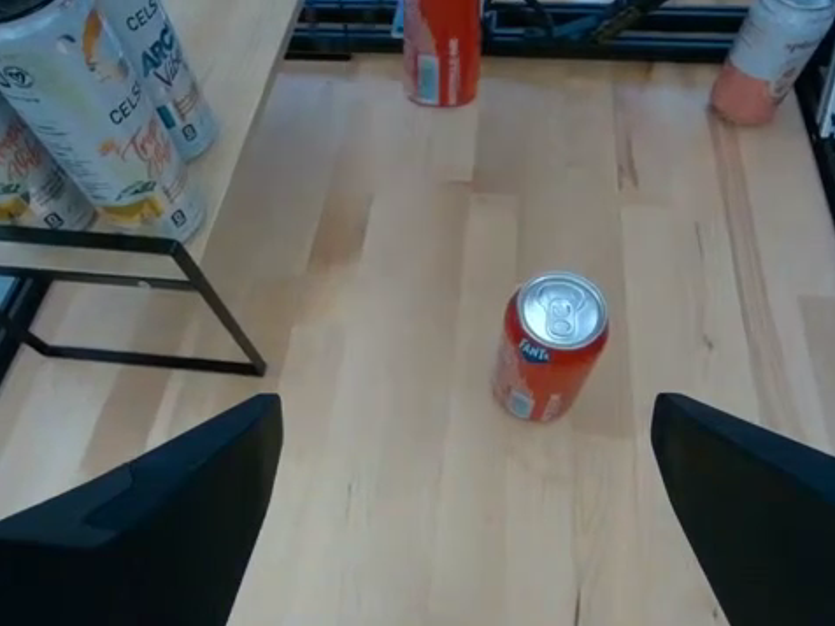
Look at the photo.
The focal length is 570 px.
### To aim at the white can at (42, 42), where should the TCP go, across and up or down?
0.159 metres to the left and 0.083 metres up

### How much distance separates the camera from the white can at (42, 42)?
About 0.228 metres

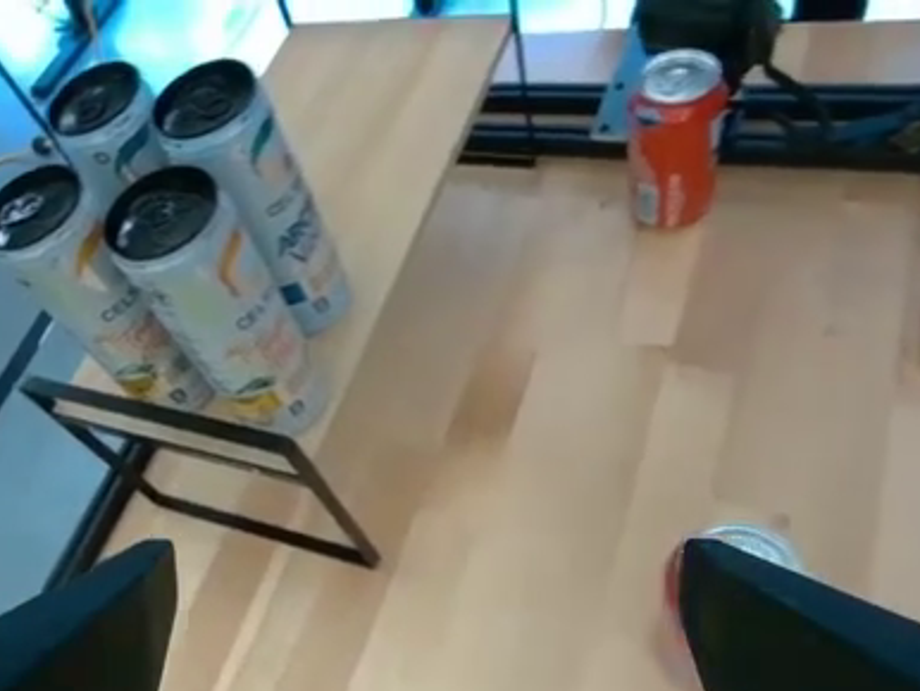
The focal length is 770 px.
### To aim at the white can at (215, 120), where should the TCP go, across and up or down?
0.072 metres to the left and 0.072 metres up

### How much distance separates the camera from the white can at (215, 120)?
About 0.356 metres

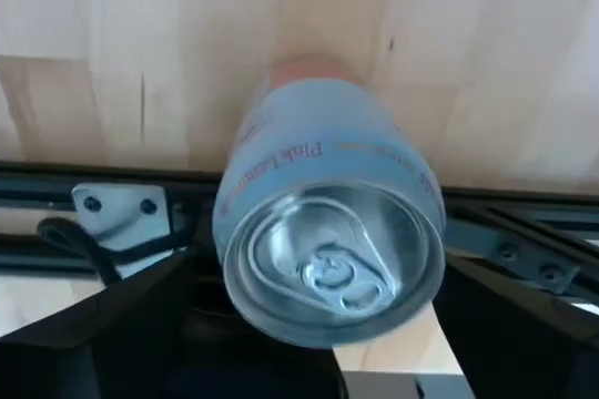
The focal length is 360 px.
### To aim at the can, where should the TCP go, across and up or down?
0.003 metres to the right and 0.026 metres up

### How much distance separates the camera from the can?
About 0.084 metres

